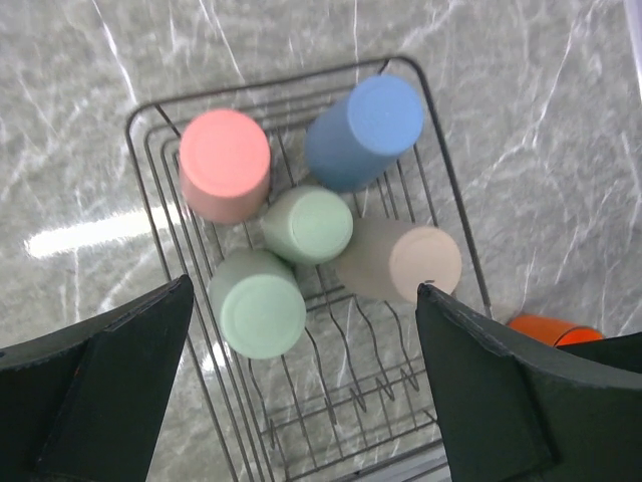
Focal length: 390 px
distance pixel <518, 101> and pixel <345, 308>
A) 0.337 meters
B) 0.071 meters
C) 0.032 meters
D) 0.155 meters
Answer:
A
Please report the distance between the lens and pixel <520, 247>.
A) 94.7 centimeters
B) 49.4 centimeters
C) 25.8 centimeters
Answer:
B
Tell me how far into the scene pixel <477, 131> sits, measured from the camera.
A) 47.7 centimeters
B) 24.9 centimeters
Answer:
A
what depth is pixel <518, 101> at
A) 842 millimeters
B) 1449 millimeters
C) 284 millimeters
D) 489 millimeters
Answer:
D
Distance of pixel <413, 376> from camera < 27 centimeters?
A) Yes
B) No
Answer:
B
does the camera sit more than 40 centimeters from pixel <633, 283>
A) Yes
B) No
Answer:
A
